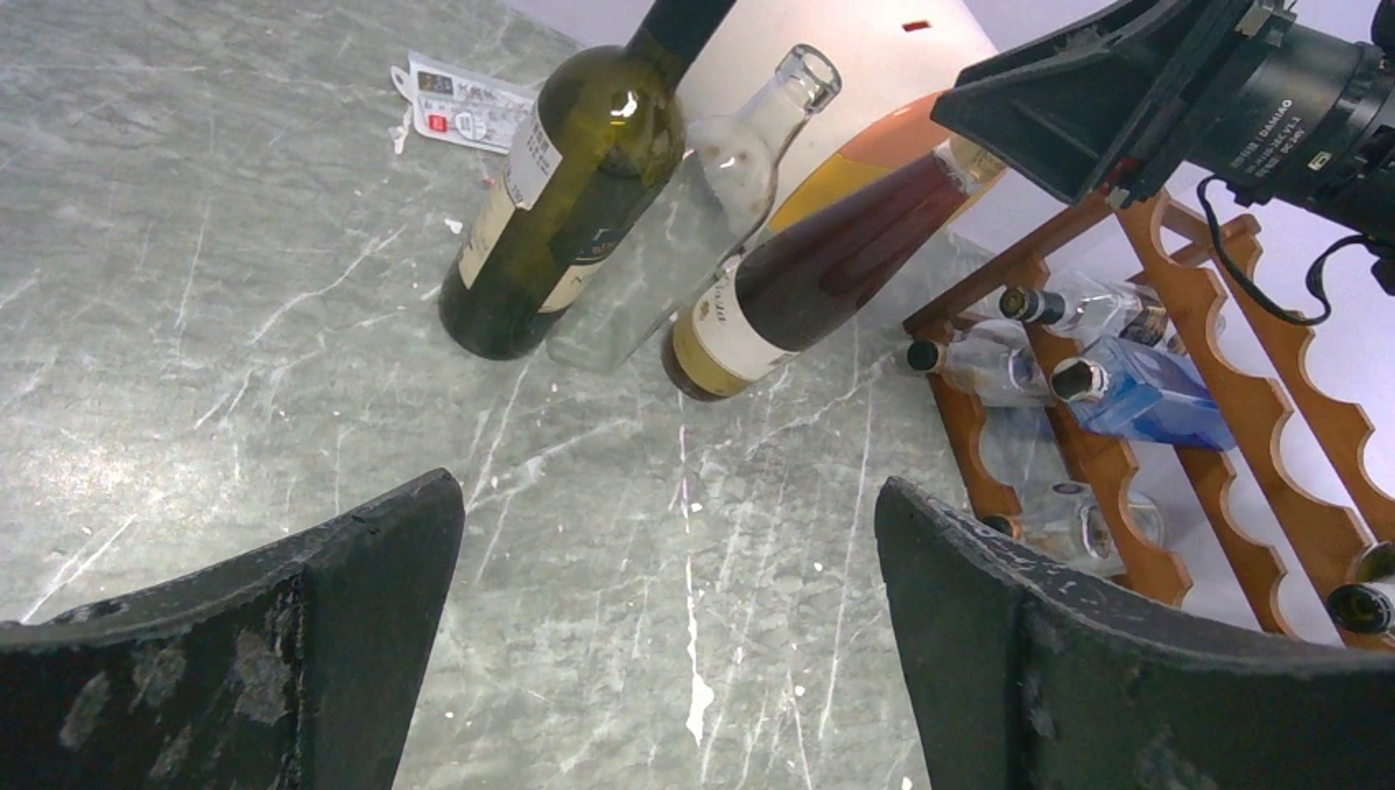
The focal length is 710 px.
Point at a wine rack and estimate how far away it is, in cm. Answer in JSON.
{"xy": [1257, 402], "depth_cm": 50.0}
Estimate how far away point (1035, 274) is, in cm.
64.8
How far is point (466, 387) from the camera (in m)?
0.45
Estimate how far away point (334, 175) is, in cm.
46.1
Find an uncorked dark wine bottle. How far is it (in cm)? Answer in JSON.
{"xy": [597, 147], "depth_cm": 32.3}
